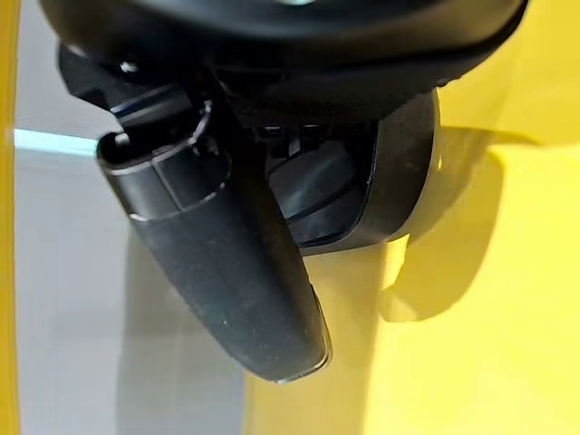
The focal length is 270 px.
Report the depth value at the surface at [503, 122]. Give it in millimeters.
86 mm or so.
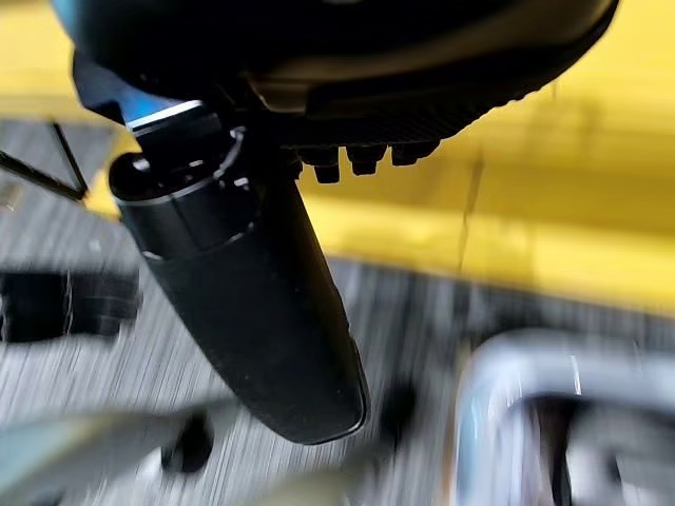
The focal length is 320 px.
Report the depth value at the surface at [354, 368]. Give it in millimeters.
90 mm or so.
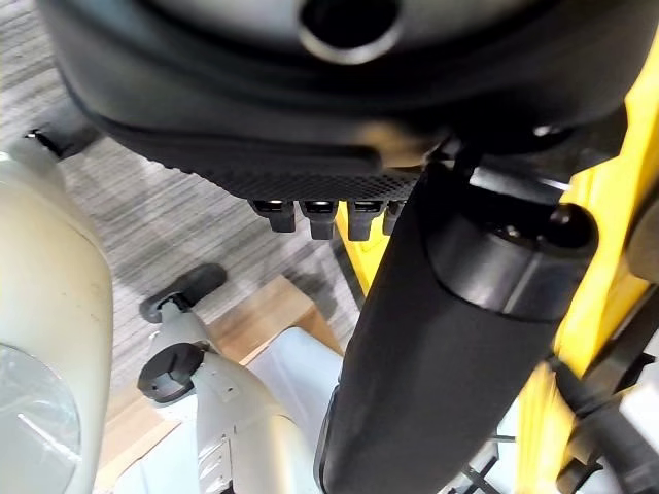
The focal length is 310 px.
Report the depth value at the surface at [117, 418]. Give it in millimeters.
597 mm or so.
